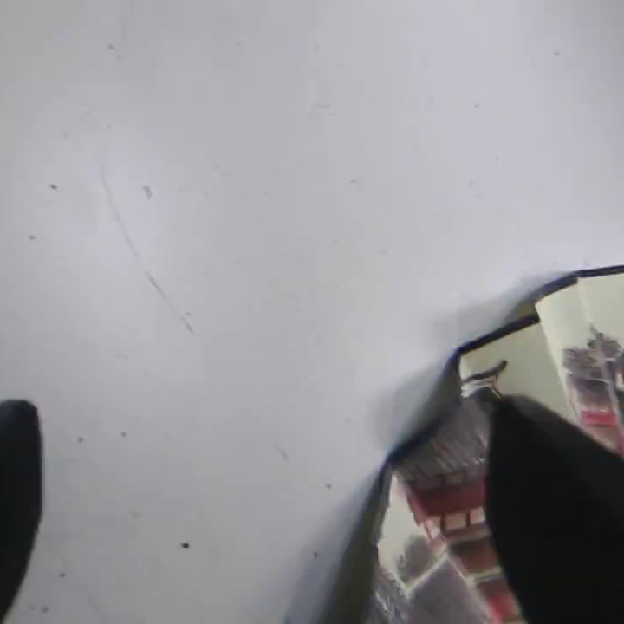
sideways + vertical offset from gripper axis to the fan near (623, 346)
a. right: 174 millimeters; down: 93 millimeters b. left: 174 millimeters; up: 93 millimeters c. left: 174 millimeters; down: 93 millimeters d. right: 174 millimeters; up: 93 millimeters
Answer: a
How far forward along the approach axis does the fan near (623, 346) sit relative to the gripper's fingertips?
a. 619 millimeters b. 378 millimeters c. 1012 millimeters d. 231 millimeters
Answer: d
